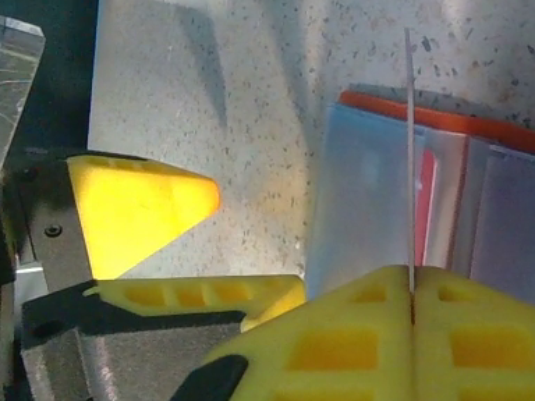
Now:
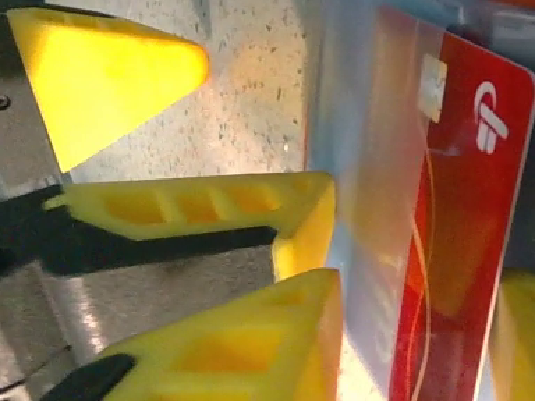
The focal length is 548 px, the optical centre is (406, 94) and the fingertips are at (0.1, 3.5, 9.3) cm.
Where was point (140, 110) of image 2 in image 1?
[164, 234]
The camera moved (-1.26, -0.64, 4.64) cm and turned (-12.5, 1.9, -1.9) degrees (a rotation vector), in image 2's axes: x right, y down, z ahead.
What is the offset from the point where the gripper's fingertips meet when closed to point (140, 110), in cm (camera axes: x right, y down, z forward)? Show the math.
Match in image 1: (164, 234)
Lens distortion: too large to triangulate
Depth ≈ 19.8 cm
Right of the camera = (x - centre x) · depth / focal length = (140 - 406) · 19.8 / 548 = -9.6 cm
Down from the camera = (y - centre y) · depth / focal length = (110 - 94) · 19.8 / 548 = 0.6 cm
Offset = (right, down, depth) - fingertips = (-9.6, 0.6, 19.8) - (0.1, 3.5, 9.3) = (-9.7, -2.9, 10.5) cm
Is that point where the fingertips would close? no
